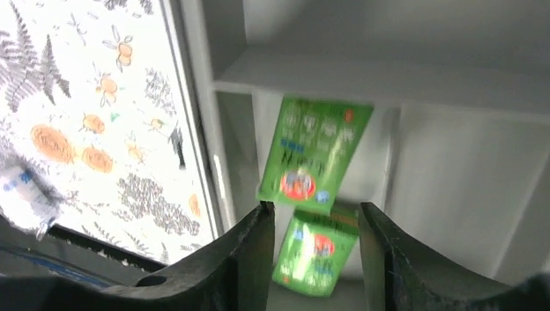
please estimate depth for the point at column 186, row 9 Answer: 0.120 m
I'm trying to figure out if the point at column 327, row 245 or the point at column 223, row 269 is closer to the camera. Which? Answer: the point at column 223, row 269
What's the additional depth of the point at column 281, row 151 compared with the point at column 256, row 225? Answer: 0.044 m
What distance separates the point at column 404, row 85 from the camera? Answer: 0.125 m
